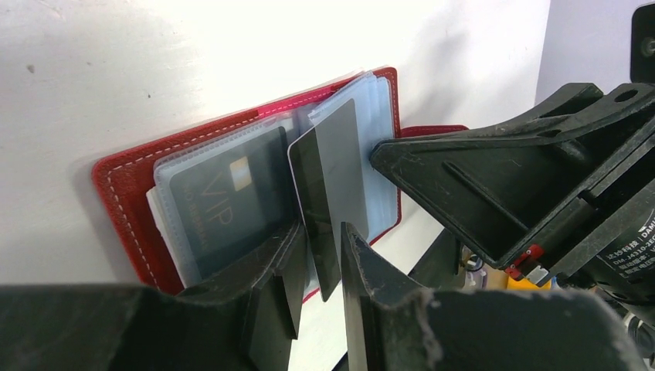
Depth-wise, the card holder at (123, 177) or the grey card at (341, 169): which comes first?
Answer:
the card holder
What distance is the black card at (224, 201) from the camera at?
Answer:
11.5 centimetres
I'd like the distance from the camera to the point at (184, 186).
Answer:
10.2 centimetres
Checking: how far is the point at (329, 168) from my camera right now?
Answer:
14.9 centimetres
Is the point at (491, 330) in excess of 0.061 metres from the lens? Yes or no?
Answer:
no
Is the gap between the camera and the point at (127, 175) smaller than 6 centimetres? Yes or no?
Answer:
no
